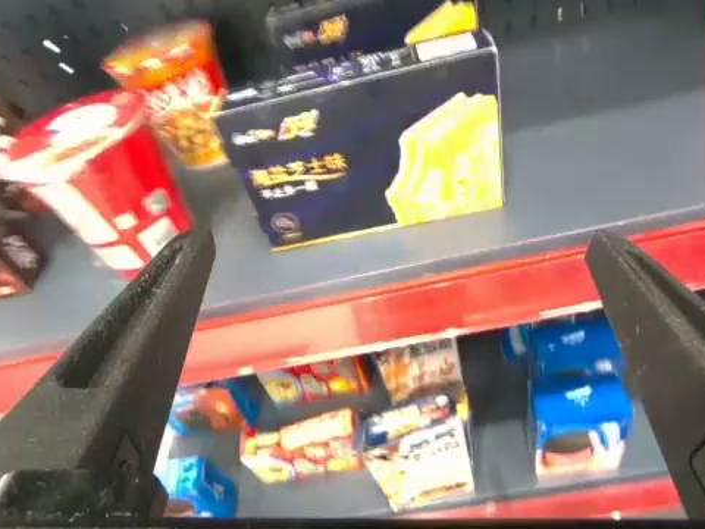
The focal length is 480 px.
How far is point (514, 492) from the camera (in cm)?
55.0
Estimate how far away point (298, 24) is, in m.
0.364
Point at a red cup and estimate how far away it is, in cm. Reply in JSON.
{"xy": [87, 159], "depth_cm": 26.9}
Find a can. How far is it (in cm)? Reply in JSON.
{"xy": [165, 63], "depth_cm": 37.2}
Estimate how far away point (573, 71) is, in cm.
42.0
